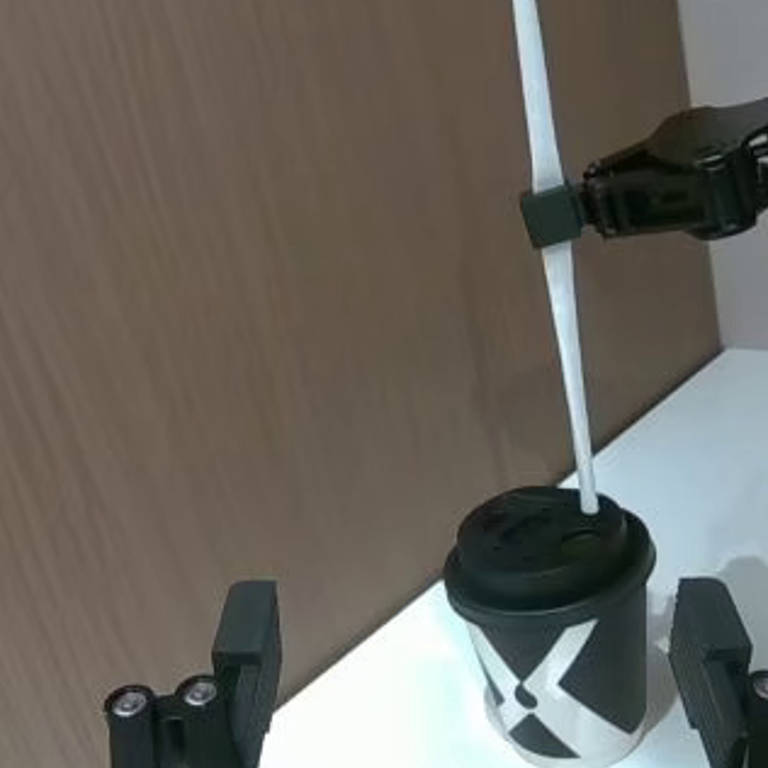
Question: How wide is the cup at (545, 579) from the gripper's point of view? Round it.
Answer: roughly 8 cm

Question: Could you estimate how far the cup at (545, 579) is from the camera? Round it.
Answer: roughly 38 cm

Question: Check the length of the cup at (545, 579). Round it.
Answer: roughly 12 cm

